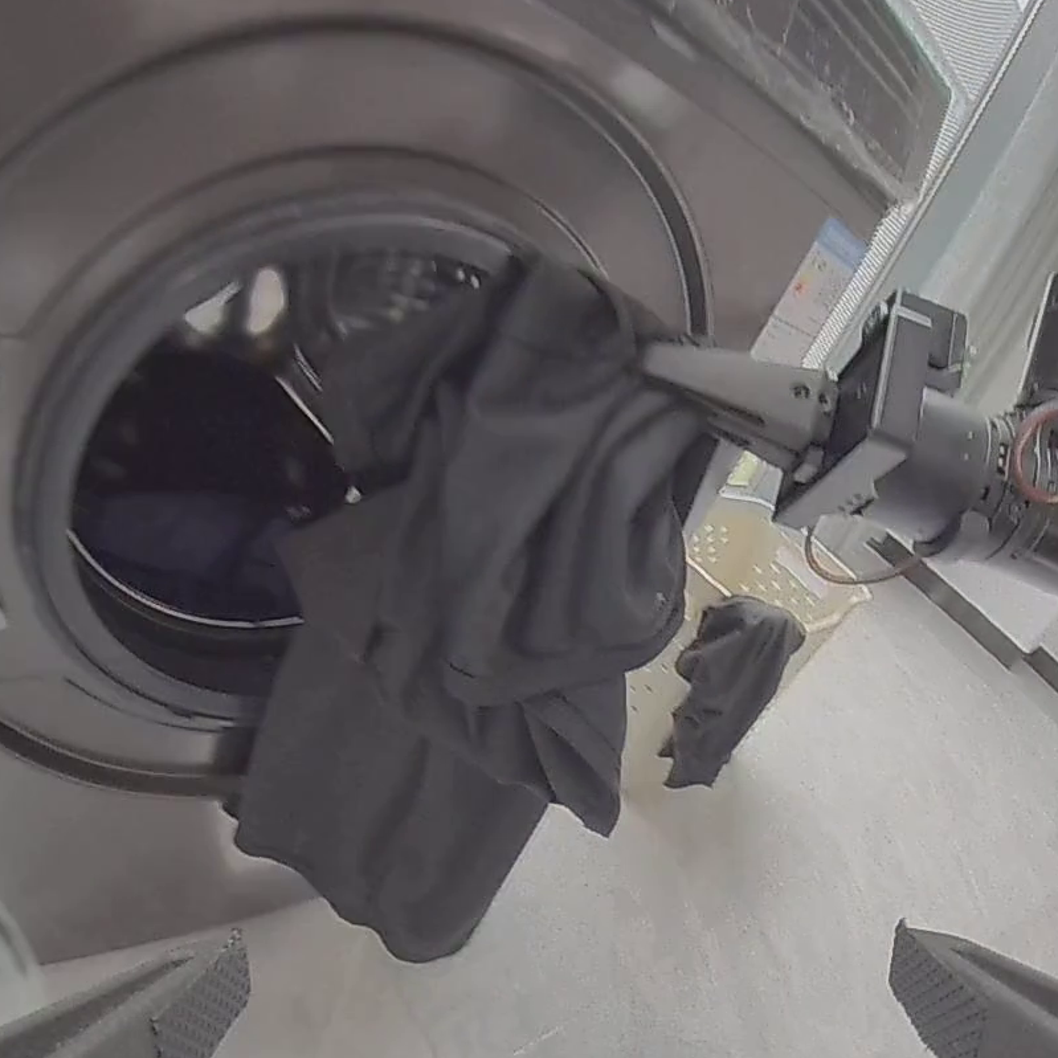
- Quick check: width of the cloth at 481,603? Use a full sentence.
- The cloth at 481,603 is roughly 15.4 cm across.
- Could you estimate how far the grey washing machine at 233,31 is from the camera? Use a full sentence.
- The grey washing machine at 233,31 is at a depth of 16.6 cm.
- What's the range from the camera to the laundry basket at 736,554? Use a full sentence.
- The laundry basket at 736,554 is at a depth of 110.5 cm.
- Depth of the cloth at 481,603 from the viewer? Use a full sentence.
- The cloth at 481,603 is at a depth of 24.0 cm.
